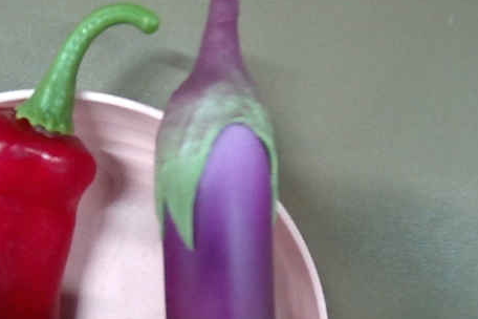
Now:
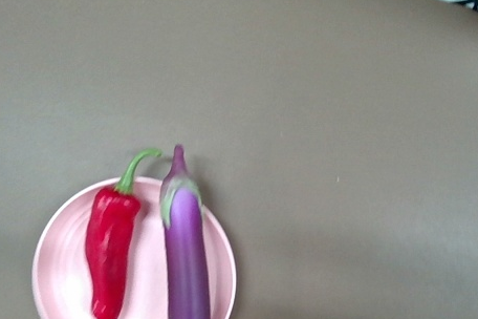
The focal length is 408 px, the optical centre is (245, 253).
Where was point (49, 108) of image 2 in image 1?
out of view
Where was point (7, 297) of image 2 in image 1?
out of view
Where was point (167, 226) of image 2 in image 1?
[174, 239]
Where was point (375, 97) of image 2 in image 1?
out of view
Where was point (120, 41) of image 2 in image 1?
out of view
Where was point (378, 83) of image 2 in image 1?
out of view
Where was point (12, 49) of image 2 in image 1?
out of view
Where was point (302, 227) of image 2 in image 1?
[469, 244]
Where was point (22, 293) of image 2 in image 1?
out of view
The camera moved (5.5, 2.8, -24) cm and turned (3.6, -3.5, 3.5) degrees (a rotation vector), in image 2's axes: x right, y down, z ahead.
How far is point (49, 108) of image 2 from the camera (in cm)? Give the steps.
Same point in image 1: out of view, so can't triangulate
Estimated depth ~ 40.4 cm
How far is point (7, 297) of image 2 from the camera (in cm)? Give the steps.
Same point in image 1: out of view, so can't triangulate
Estimated depth ~ 42.1 cm
